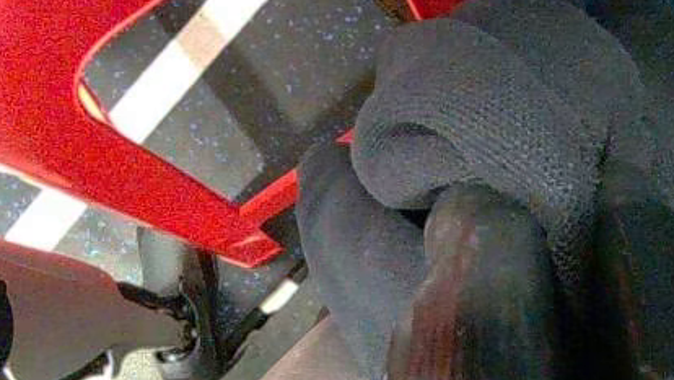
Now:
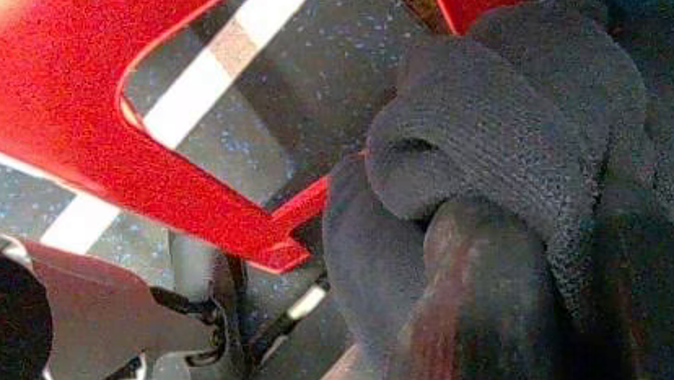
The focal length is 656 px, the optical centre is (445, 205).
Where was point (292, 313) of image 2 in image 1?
[264, 308]
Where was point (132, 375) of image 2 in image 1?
[99, 372]
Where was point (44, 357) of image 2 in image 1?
[5, 354]
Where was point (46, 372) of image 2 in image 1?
[7, 369]
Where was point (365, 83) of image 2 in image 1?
[335, 76]
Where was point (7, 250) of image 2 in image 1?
out of view
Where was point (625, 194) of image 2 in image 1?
on the gripper
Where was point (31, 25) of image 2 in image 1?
out of view
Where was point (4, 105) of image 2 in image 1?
out of view
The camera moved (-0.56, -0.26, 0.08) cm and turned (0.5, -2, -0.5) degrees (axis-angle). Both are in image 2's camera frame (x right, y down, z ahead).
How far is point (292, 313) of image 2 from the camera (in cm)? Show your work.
Match in image 1: (264, 308)
Lens distortion: small
Corrected for the turn = (264, 308) rotated by (-0.5, 2, 0.5) degrees = (287, 311)
Disparity in x = 287 − 292 = -5 px, too small to triangulate
Estimated depth ≈ 67.3 cm
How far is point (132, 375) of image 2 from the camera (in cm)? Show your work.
Match in image 1: (99, 372)
Lens distortion: small
Corrected for the turn = (99, 372) rotated by (-0.5, 2, 0.5) degrees = (126, 372)
Disparity in x = 126 − 132 = -6 px, too small to triangulate
Estimated depth ≈ 49.2 cm
